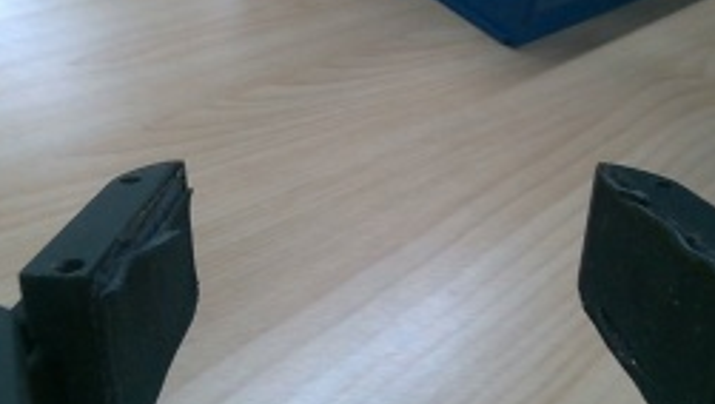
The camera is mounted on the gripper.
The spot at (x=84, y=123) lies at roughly 24.0cm from the camera.
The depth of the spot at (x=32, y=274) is 7.0cm.
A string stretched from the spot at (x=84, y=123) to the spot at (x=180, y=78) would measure 4.8cm.
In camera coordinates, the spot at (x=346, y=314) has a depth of 20.0cm.
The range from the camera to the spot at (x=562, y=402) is 19.0cm.
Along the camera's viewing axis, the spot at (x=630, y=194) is 9.2cm out.
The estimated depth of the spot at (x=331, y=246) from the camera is 21.8cm.
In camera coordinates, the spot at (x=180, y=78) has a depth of 27.0cm.
